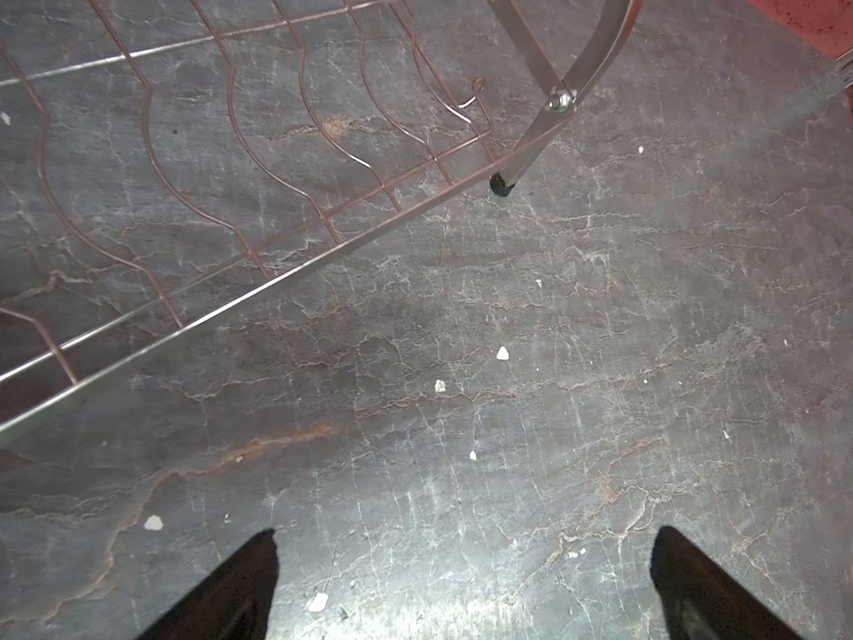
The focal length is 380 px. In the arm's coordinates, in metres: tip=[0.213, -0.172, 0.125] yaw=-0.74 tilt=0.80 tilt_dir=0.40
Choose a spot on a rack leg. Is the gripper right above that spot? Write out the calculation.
Rack leg: pixel (504, 184)
Where the gripper would land: (372, 493)
Error right in the image ~ 0.081 m
Error up in the image ~ 0.189 m
Image right, in the arm's axes = (cos(yaw), sin(yaw)) = (cos(-0.74), sin(-0.74)) = (0.738, -0.674)
Image up, in the arm's axes = (-sin(yaw), cos(yaw)) = (0.674, 0.738)
Move = error right * image right + error up * image up = 0.081 * (0.738, -0.674) + 0.189 * (0.674, 0.738) = (0.187, 0.085) m
Target = tip + move = (0.213, -0.172) + (0.187, 0.085) = (0.400, -0.087) m
Length of the move = sqrt(0.187**2 + 0.085**2) = 0.205 m
Lined up (within 0.02 m)? 0.205 >= 0.02, so no
